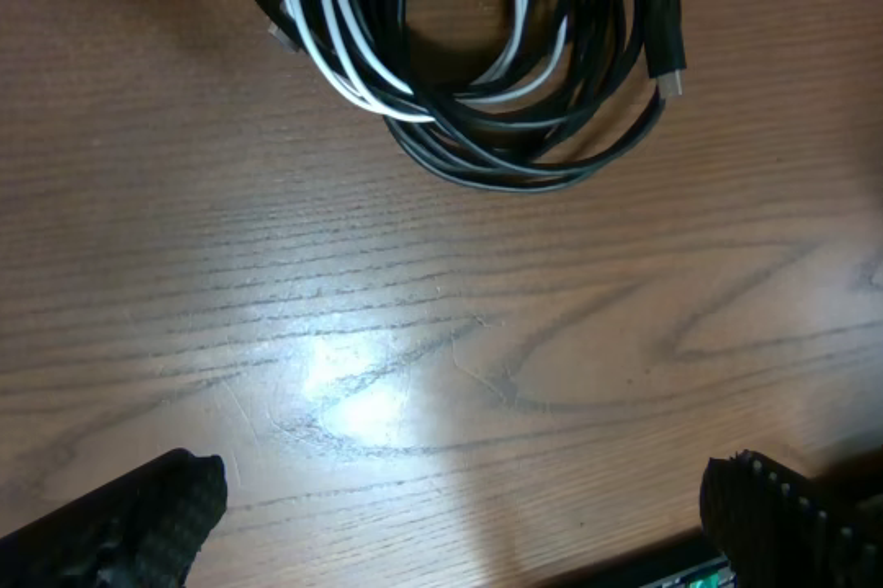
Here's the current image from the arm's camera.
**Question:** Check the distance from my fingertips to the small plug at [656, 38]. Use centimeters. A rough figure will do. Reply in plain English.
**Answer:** It measures 15 centimetres.

